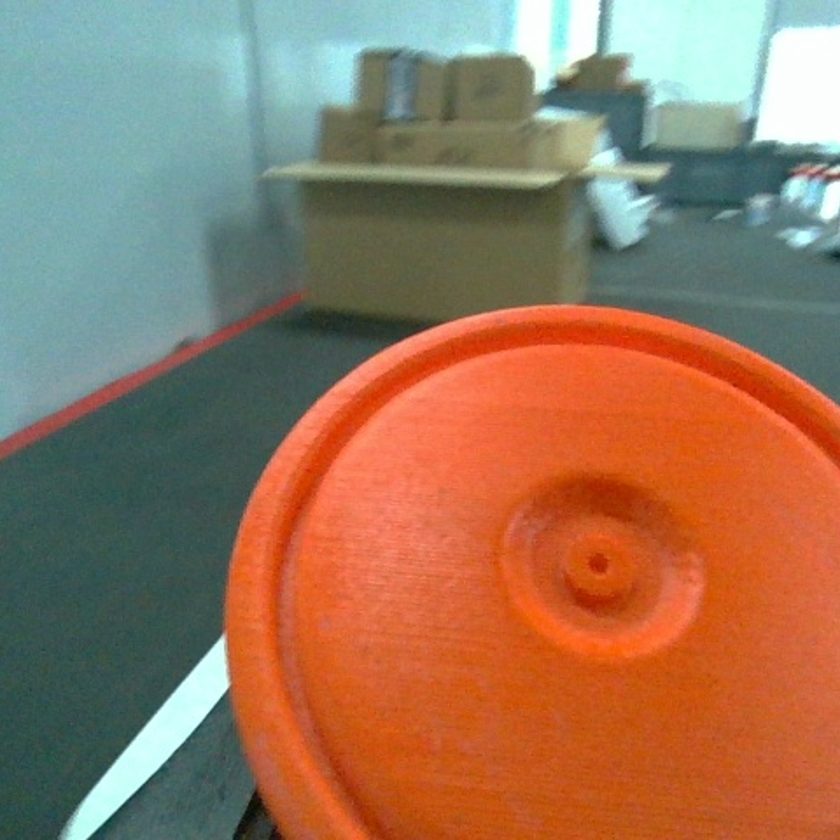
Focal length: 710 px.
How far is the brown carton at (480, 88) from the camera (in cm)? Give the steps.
Physical span: about 12.7 cm
Opposite edges: (452, 90), (532, 86)
Span in the image = sqrt((532 - 452)^2 + (90 - 86)^2) = 80 px
Distance from the camera = focal length * physical span / span in the image = 710 * 12.7 / 80 = 112.7 cm
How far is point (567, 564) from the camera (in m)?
0.074
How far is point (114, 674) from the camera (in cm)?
46.1
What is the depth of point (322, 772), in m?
0.063
